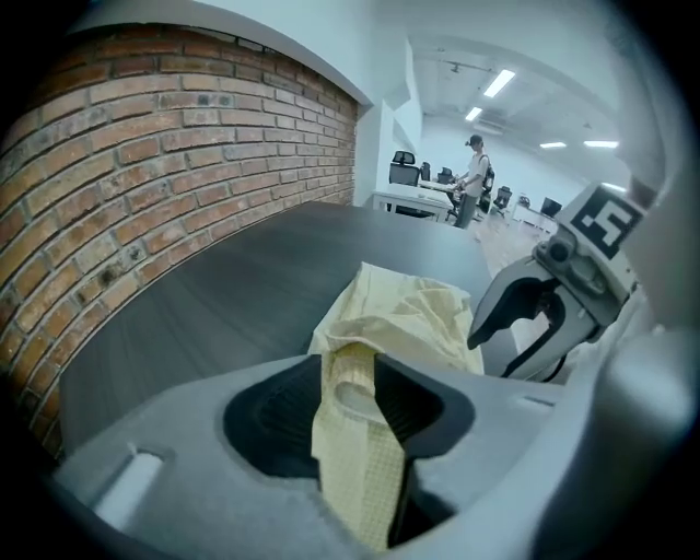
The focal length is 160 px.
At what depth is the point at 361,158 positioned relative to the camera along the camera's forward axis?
1.15 meters

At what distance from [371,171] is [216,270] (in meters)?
1.28

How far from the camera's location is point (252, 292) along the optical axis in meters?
0.29

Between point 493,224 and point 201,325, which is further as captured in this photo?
point 493,224

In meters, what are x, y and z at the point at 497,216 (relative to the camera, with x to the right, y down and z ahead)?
(4.620, -1.856, 3.959)

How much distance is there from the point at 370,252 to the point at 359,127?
1.23 m

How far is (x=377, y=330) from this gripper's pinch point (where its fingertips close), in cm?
7.4

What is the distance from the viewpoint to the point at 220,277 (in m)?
0.32

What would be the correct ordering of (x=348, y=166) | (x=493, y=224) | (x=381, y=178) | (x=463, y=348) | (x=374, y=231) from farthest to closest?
1. (x=493, y=224)
2. (x=381, y=178)
3. (x=348, y=166)
4. (x=374, y=231)
5. (x=463, y=348)

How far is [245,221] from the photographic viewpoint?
21.02 inches

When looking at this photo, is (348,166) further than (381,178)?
No

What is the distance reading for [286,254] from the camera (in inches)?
15.76

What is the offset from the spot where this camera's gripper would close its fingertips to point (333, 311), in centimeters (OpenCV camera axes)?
(-3.2, 0.1, 13.5)

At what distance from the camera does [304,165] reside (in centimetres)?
71.6

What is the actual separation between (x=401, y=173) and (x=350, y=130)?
1431 millimetres

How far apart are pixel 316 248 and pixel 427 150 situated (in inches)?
202.14

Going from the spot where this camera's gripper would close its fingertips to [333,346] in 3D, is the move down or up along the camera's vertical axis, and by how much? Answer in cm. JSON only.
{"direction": "down", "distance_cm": 2.4}

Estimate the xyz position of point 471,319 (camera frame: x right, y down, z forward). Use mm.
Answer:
(216, 78, 245)

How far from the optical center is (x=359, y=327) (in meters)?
0.18

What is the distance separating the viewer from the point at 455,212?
3288 millimetres

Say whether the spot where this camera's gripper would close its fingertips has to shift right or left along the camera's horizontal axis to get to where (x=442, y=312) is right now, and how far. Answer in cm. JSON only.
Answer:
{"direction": "right", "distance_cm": 14.7}

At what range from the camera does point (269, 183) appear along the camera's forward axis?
0.57m

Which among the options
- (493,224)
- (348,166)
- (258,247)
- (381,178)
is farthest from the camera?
(493,224)

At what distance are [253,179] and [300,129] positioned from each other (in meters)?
0.36

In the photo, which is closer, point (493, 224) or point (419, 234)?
point (419, 234)

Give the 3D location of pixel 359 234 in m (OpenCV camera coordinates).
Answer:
(0.032, -0.128, 0.508)

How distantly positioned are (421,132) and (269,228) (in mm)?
5255
